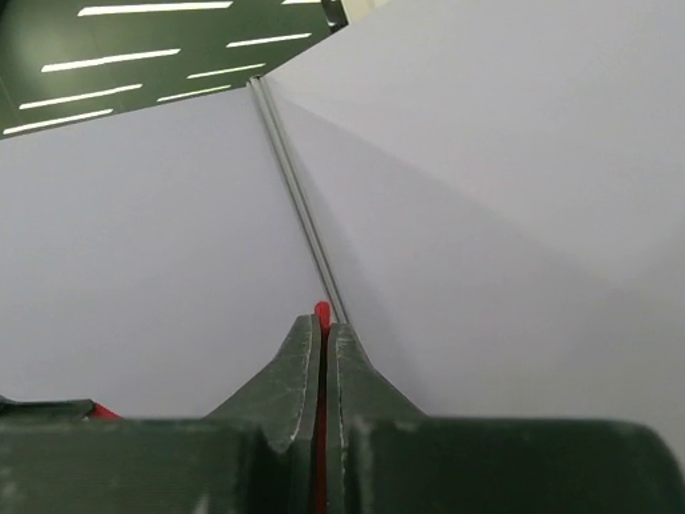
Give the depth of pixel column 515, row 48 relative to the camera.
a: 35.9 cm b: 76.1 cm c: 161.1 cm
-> b
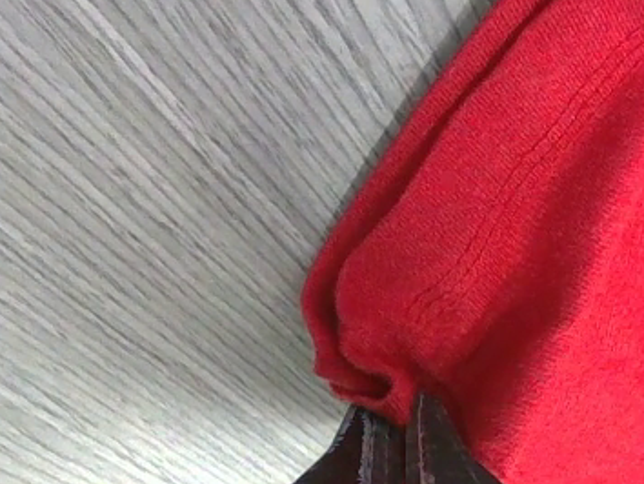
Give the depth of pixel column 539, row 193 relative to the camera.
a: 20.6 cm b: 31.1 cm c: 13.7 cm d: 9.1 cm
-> c
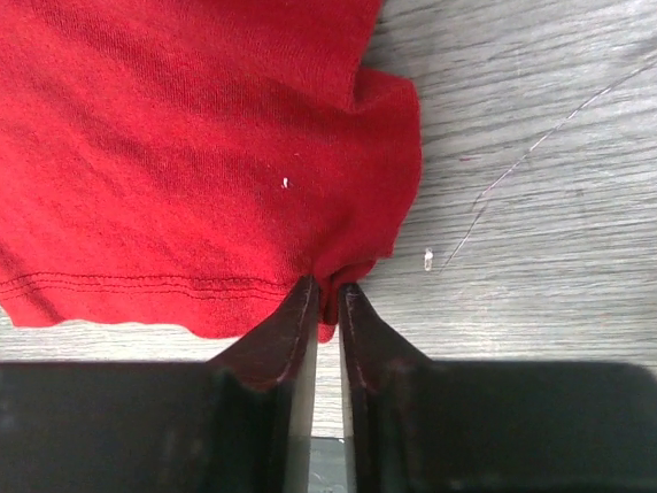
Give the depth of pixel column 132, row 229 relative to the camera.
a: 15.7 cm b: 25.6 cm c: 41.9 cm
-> a
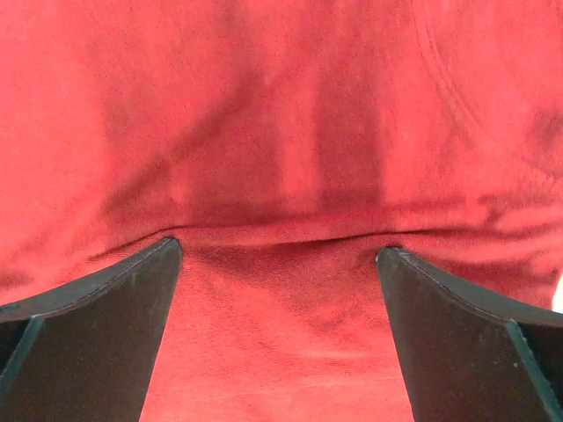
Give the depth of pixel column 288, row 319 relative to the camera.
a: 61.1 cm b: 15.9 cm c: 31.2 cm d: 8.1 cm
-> b
